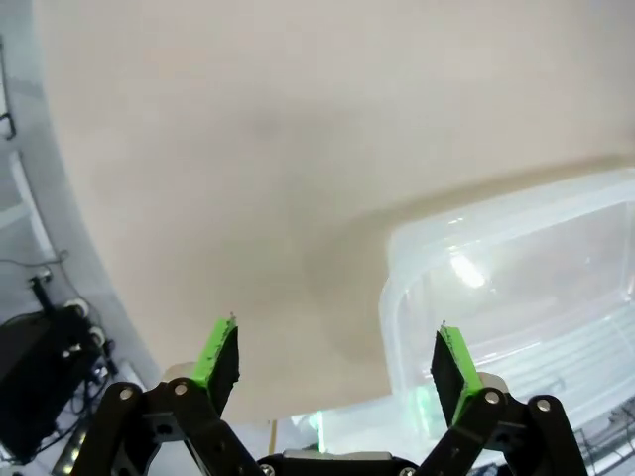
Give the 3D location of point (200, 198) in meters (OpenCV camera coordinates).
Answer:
(-0.090, -0.034, 0.267)

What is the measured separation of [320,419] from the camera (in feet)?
1.565

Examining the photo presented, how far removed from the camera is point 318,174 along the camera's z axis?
0.261 metres

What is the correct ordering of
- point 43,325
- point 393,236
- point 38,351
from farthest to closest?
point 43,325 > point 38,351 > point 393,236

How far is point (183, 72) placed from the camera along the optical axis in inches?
9.23

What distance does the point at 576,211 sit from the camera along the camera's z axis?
0.874ft

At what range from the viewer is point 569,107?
236mm

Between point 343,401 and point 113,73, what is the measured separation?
36.4cm

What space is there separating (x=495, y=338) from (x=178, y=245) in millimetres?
302

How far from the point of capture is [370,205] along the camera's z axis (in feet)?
0.881

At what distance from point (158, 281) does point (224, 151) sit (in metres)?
0.129

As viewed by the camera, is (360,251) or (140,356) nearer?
(360,251)

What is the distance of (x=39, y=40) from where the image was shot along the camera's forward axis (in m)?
0.216

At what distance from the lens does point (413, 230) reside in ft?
0.901

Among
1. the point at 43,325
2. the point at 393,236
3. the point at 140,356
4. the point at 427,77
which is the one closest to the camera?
the point at 427,77

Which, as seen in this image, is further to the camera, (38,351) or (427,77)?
(38,351)

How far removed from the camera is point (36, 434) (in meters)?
0.769

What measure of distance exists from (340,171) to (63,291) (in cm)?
152.8

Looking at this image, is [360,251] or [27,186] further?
[27,186]

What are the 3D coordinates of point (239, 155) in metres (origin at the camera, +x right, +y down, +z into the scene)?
(-0.057, -0.065, 0.256)

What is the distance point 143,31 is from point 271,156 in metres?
0.147

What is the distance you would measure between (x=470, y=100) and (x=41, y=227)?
5.123 ft

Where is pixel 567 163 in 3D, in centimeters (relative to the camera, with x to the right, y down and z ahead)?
(21.5, -6.9, 25.2)
